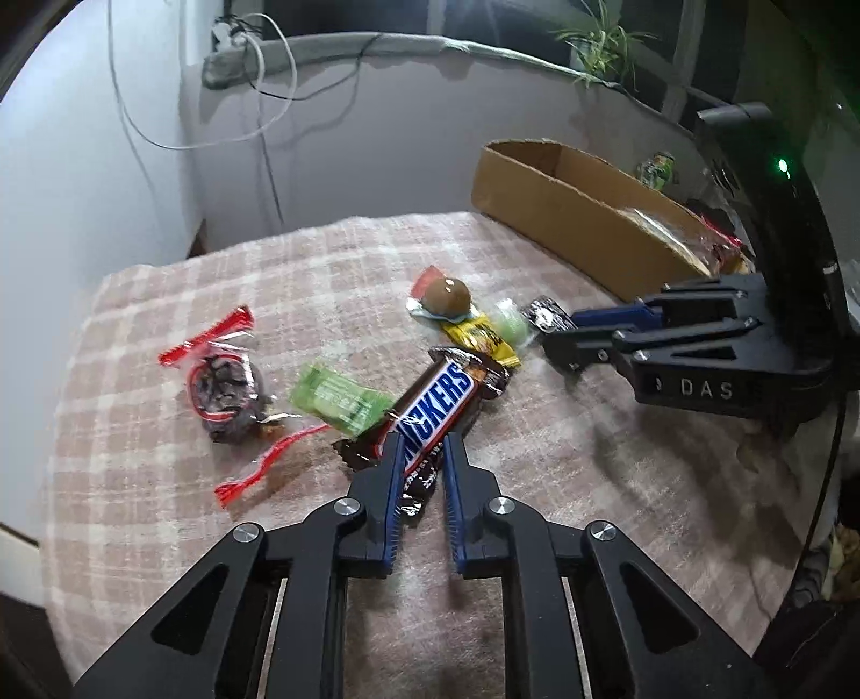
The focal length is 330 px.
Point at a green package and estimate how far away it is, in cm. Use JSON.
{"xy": [350, 406], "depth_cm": 14.3}
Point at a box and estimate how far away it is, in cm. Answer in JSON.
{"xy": [563, 197], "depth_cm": 20.3}
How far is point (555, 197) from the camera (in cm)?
20.8
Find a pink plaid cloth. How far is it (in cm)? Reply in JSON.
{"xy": [327, 314], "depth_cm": 17.8}
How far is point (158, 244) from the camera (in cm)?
31.4
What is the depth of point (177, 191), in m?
0.360
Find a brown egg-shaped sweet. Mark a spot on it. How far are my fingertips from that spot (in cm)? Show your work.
Where the fingertips would meet: pixel (423, 444), depth ≈ 13.1 cm
Brown egg-shaped sweet: pixel (446, 297), depth ≈ 17.6 cm
Forward = object depth - fingertip depth = 17.6 - 13.1 = 4.5 cm
Right of the fingertips ≈ 1.2 cm
Down from the fingertips ≈ -6.7 cm
Straight-line distance = √(forward² + right² + down²) = √(4.5² + 1.2² + (-6.7)²) = 8.2 cm
